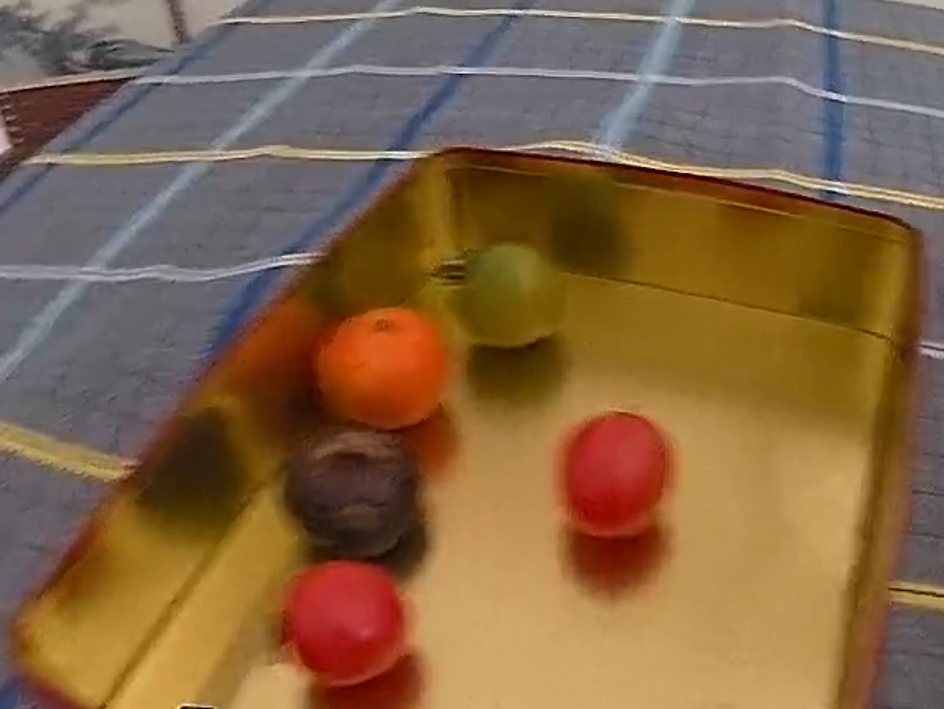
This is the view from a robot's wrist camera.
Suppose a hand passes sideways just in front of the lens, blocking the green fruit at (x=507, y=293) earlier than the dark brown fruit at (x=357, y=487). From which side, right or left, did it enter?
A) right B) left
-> A
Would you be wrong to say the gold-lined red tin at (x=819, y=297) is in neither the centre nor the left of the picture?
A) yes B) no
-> B
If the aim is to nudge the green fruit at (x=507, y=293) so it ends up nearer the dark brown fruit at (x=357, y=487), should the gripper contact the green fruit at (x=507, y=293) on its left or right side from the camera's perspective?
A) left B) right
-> B
